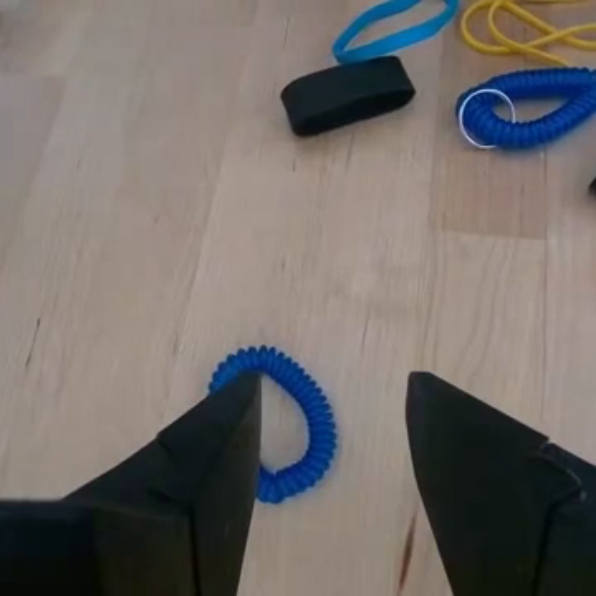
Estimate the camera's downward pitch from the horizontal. roughly 69°
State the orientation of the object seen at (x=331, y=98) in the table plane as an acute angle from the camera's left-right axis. roughly 16°
